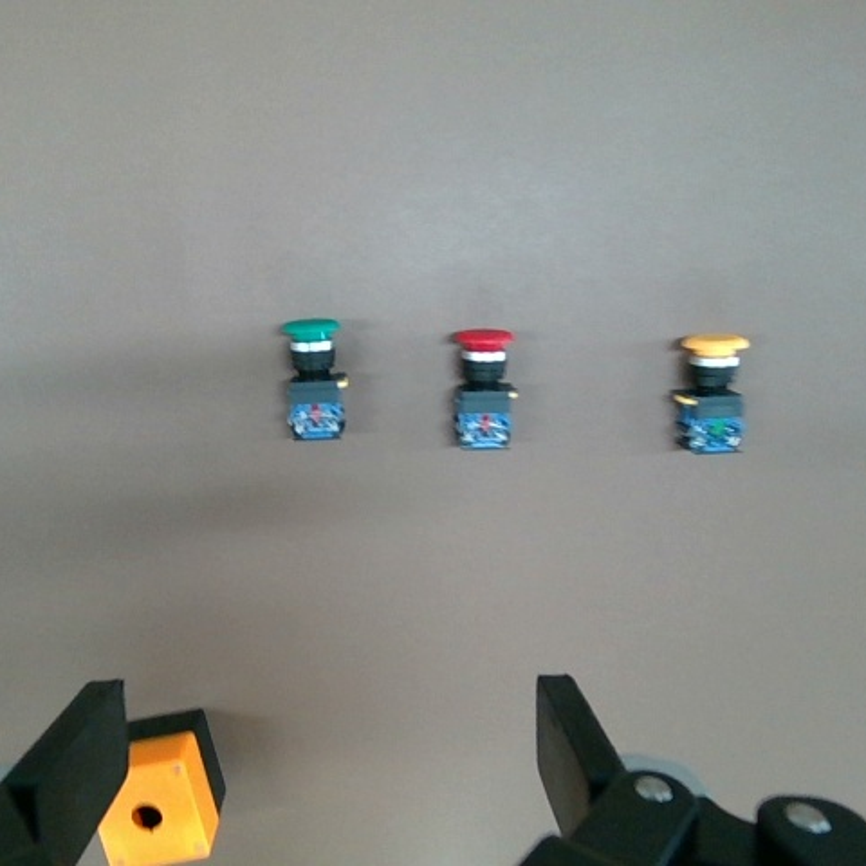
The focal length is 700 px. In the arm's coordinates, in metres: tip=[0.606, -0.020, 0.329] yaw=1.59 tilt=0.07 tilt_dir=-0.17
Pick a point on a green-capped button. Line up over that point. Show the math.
Green-capped button: at (304, 329)
Spot straight below the gripper: (363, 435)
Offset right in the image ~ -0.037 m
Offset up in the image ~ 0.075 m
Image right, in the arm's axes = (cos(yaw), sin(yaw)) = (cos(1.59), sin(1.59)) = (-0.019, 1.000)
Image up, in the arm's axes = (-sin(yaw), cos(yaw)) = (-1.000, -0.019)
Move = offset right * image right + offset up * image up = -0.037 * (-0.019, 1.000) + 0.075 * (-1.000, -0.019) = (-0.074, -0.038) m
Goal = tip + move = (0.606, -0.020) + (-0.074, -0.038) = (0.532, -0.058) m
Distance to move = sqrt((-0.074)**2 + (-0.038)**2) = 0.083 m
Lined up before moving (within 0.02 m)? 0.083 >= 0.02, so no
